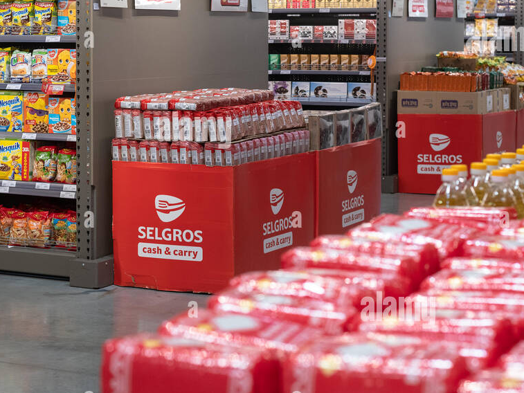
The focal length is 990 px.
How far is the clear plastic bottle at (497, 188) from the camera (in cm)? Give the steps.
Edge pixels: (499, 168), (499, 207)
Physical size ≈ 10.2 cm
Size in the image = 207 − 168 = 39 px
Distance from the camera = focal length × physical size ÷ size in the image = 990 × 10.2 ÷ 39 = 258.9 cm
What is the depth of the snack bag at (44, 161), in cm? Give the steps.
Edge pixels: (46, 145), (44, 182)
Physical size ≈ 23.9 cm
Size in the image = √((46 − 44)² + (182 − 145)²) = 37 px
Distance from the camera = focal length × physical size ÷ size in the image = 990 × 23.9 ÷ 37 = 639.5 cm
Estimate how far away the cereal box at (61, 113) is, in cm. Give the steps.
Edge pixels: (61, 96), (61, 133)
Physical size ≈ 23.6 cm
Size in the image = 133 − 96 = 37 px
Distance from the camera = focal length × physical size ÷ size in the image = 990 × 23.6 ÷ 37 = 631.5 cm
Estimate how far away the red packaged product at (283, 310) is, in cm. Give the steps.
Edge pixels: (213, 296), (356, 323)
Physical size ≈ 24.6 cm
Size in the image = √((356 − 213)² + (323 − 296)²) = 146 px
Distance from the camera = focal length × physical size ÷ size in the image = 990 × 24.6 ÷ 146 = 166.8 cm
